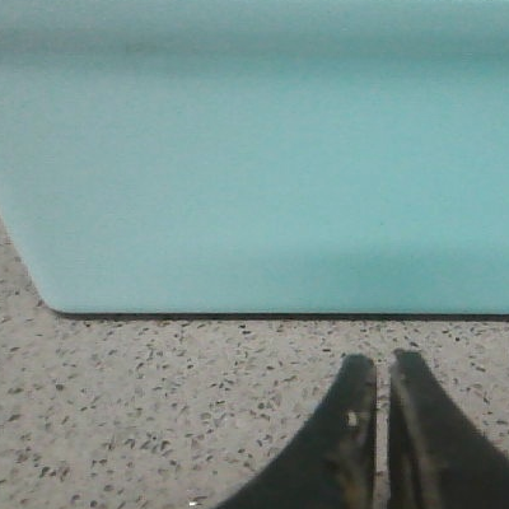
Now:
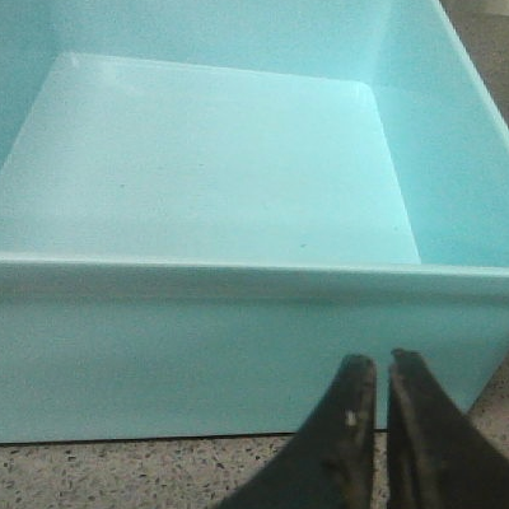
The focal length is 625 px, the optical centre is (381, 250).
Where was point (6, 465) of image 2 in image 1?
[177, 334]
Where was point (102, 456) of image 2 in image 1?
[279, 330]
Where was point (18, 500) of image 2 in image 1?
[190, 366]
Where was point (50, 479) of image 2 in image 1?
[224, 347]
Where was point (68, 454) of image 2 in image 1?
[242, 327]
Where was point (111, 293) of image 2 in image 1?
[300, 42]
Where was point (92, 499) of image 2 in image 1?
[271, 368]
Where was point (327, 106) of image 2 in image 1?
hidden
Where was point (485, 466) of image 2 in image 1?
on the gripper
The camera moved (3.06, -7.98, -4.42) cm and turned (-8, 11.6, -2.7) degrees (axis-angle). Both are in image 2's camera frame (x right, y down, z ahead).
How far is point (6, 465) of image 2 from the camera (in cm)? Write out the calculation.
Match in image 1: (177, 334)
Lens distortion: too large to triangulate
Depth by eye ≈ 22.4 cm
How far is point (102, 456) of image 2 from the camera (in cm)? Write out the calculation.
Match in image 1: (279, 330)
Lens distortion: small
Corrected for the turn = (279, 330) rotated by (8, -11.6, 2.7) degrees = (142, 236)
Shift in y = 236 − 456 = -220 px
Pixels from centre = 236 − 250 = -14 px
Depth = (focal length × move down − pixels from centre × move ahead) ÷ shift = (625 × (-7.98) − (-14) × (-4.42)) ÷ (-220) = (-4987.5 − 61.88) ÷ (-220) = -5049.38 ÷ (-220) = 23.0 cm
